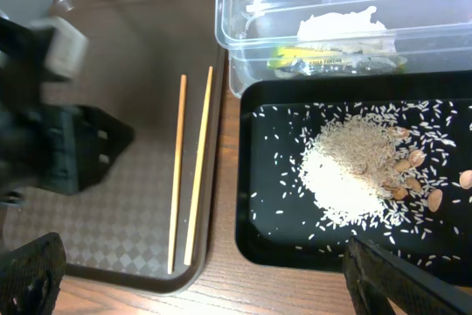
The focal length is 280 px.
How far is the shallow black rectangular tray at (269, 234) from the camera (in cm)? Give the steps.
Actual span ≈ 21.0 cm
Opposite edges: (238, 178), (457, 178)
Apparent span = 457 - 238 = 219 px
Depth = focal length × actual span / apparent span = 280 × 21.0 / 219 = 26.8 cm
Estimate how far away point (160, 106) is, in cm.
36.9
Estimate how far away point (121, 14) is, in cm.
42.6
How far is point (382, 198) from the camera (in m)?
0.280
